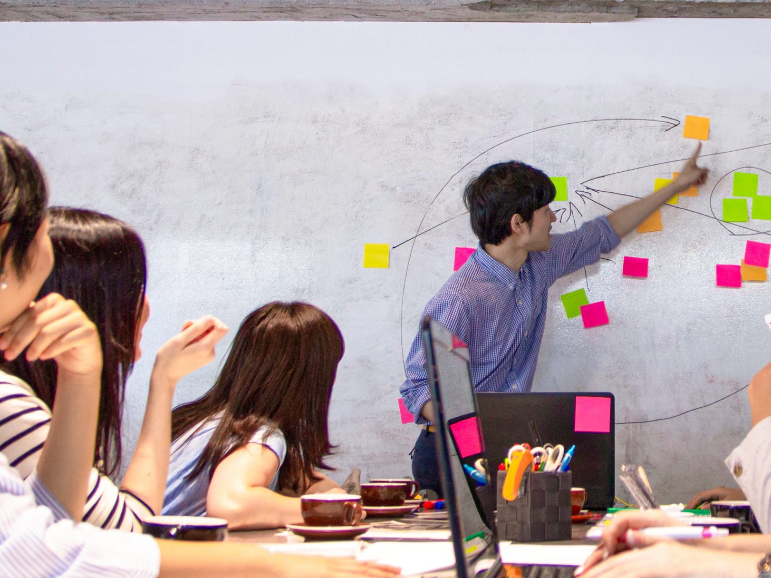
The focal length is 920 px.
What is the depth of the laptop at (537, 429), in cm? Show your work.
Edge pixels: (480, 456), (615, 456)
Physical size ≈ 28.4 cm
Apparent size = 615 − 480 = 135 px
Distance = focal length × physical size / apparent size = 920 × 28.4 / 135 = 193.5 cm
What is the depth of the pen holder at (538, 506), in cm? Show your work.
Edge pixels: (497, 506), (571, 506)
Physical size ≈ 12.2 cm
Apparent size = 571 − 497 = 74 px
Distance = focal length × physical size / apparent size = 920 × 12.2 / 74 = 151.7 cm
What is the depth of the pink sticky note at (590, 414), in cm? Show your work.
Edge pixels: (573, 414), (611, 414)
Physical size ≈ 7.9 cm
Apparent size = 611 − 573 = 38 px
Distance = focal length × physical size / apparent size = 920 × 7.9 / 38 = 191.3 cm
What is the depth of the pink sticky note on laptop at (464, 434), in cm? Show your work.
Edge pixels: (463, 417), (474, 455)
Physical size ≈ 6.3 cm
Apparent size = √((474 − 463)² + (455 − 417)²) = 40 px
Distance = focal length × physical size / apparent size = 920 × 6.3 / 40 = 144.9 cm
